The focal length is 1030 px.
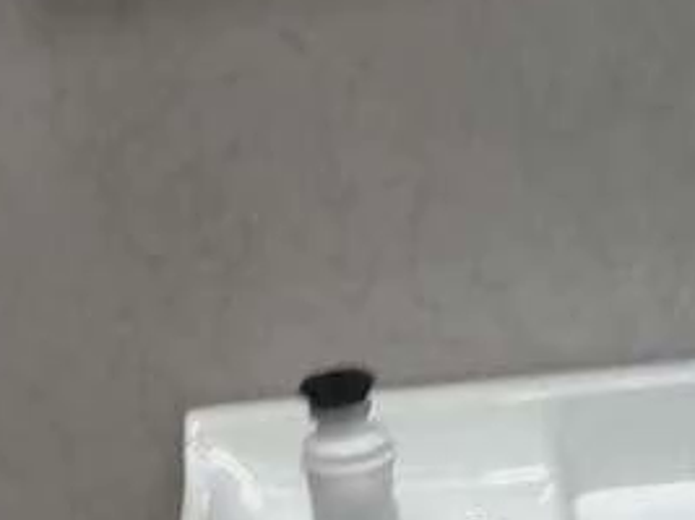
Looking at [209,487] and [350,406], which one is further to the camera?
[209,487]

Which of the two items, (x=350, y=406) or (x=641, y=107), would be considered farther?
(x=641, y=107)

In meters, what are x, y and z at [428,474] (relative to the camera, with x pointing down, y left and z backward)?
(0.124, -0.045, -0.598)

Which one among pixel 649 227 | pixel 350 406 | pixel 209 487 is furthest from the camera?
pixel 649 227

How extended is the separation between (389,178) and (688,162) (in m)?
0.167

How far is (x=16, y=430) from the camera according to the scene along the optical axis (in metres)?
0.622

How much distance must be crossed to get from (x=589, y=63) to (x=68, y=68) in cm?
29.0

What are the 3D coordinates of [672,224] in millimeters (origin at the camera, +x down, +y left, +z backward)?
(-19, -182, -623)

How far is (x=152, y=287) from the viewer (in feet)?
1.992

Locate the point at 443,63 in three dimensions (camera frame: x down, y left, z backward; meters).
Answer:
(-0.108, -0.051, -0.590)

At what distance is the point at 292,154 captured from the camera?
59.5cm

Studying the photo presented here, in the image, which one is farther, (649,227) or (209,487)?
(649,227)

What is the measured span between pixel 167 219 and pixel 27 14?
141 mm

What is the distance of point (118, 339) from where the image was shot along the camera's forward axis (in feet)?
2.011

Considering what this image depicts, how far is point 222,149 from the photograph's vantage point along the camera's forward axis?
591 mm

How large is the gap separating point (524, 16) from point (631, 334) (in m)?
0.197

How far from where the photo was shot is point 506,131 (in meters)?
0.602

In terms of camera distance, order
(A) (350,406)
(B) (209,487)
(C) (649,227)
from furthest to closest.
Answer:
(C) (649,227), (B) (209,487), (A) (350,406)

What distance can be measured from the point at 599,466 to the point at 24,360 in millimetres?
349

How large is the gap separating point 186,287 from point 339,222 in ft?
0.324

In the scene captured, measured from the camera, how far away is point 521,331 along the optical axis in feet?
2.069

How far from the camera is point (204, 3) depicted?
57.1 centimetres

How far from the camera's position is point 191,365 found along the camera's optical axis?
0.621 metres
